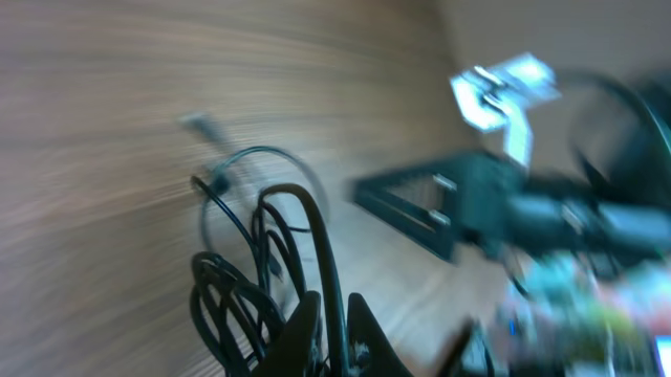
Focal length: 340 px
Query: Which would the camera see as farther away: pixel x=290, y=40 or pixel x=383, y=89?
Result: Pixel x=383, y=89, I'd say.
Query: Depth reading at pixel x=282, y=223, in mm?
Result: Roughly 314 mm from the viewpoint.
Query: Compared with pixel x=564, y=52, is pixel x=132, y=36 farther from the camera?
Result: No.
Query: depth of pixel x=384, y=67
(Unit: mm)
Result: It's about 559 mm away.
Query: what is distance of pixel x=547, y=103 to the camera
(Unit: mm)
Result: It's about 777 mm away.
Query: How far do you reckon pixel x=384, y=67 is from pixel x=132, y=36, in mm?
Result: About 388 mm apart.
